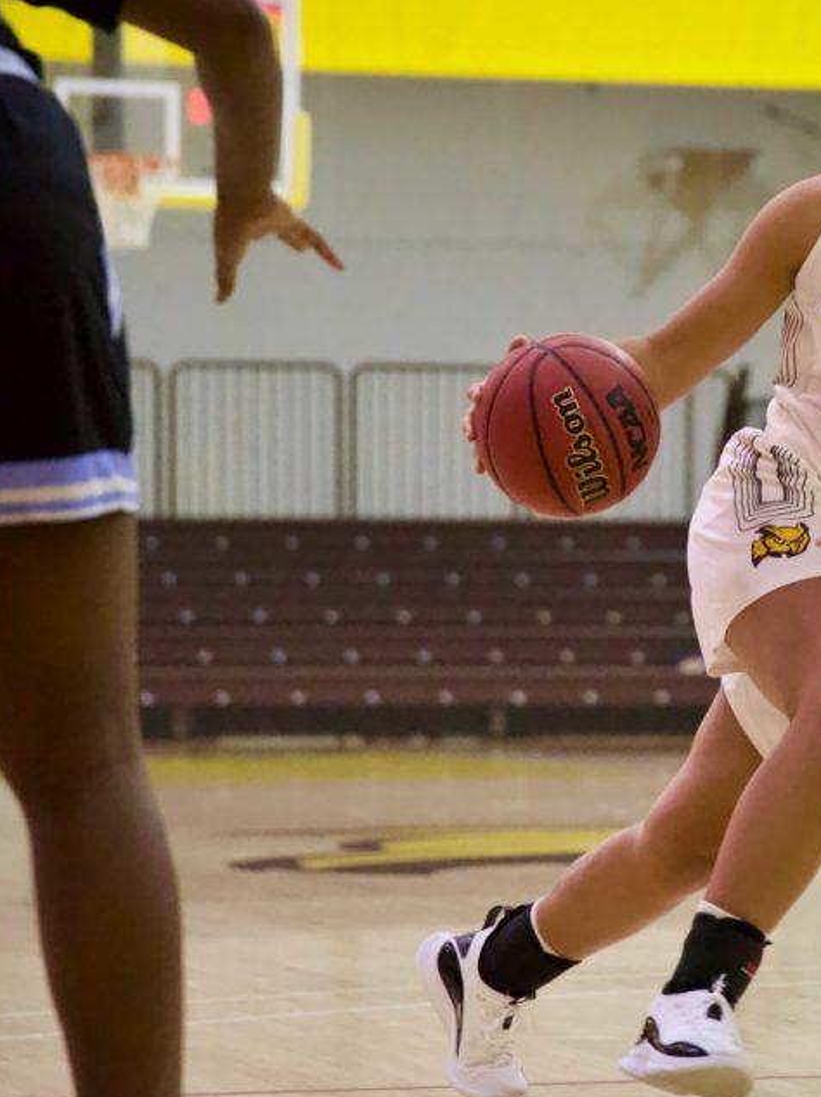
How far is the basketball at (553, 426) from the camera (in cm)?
818.9
